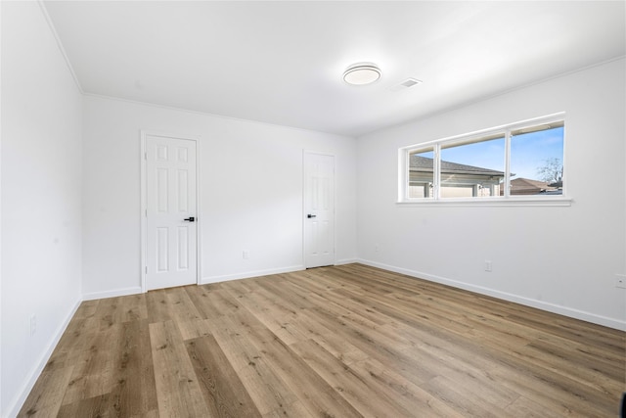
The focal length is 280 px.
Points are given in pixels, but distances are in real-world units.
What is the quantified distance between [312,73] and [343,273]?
324 centimetres

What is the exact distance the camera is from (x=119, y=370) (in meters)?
1.99

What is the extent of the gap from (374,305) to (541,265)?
1.94m

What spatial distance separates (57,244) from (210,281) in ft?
6.87

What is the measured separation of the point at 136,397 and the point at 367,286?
3025mm

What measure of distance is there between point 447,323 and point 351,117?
3.20 metres

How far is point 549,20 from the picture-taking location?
7.00 ft

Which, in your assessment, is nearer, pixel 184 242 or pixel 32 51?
pixel 32 51

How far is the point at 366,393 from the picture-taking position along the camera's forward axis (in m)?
1.73

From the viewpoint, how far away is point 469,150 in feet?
13.3

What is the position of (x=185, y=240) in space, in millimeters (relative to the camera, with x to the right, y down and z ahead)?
(-1873, 459, 4109)

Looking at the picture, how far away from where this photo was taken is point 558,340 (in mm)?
2428

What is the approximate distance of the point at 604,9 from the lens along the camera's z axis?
2.02 meters

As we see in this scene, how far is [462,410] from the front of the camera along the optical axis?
1.58 m

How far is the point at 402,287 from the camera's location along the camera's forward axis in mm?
4016

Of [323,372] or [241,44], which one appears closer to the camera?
[323,372]

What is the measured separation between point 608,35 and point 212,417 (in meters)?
4.04

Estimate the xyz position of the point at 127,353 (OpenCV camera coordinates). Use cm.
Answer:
(-147, 115, 222)

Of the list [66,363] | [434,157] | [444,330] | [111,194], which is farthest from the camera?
[434,157]

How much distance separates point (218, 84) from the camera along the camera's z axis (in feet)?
10.7

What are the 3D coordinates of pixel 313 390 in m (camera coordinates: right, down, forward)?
(0.00, 1.14, 1.77)

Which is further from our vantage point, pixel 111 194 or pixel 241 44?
pixel 111 194

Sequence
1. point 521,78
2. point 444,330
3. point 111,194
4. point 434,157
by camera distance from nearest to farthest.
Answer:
point 444,330, point 521,78, point 111,194, point 434,157
